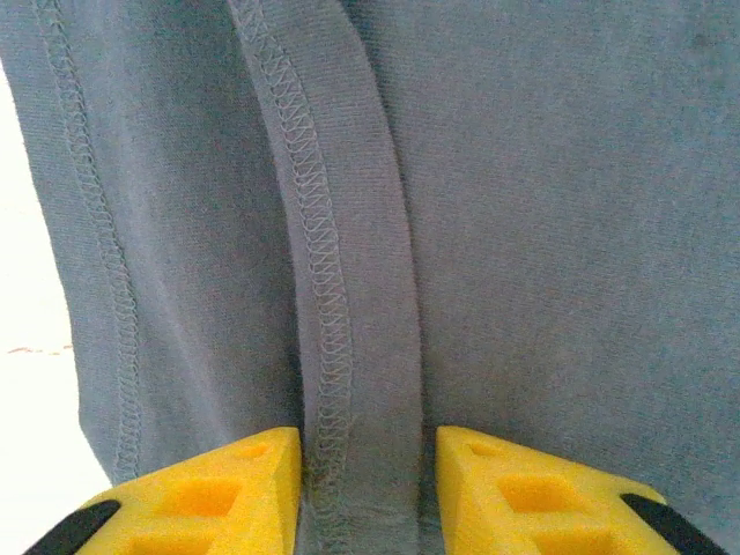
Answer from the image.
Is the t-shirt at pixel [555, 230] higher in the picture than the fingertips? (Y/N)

Y.

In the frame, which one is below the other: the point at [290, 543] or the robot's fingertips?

The point at [290, 543].

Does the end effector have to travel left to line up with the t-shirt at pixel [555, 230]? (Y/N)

N.

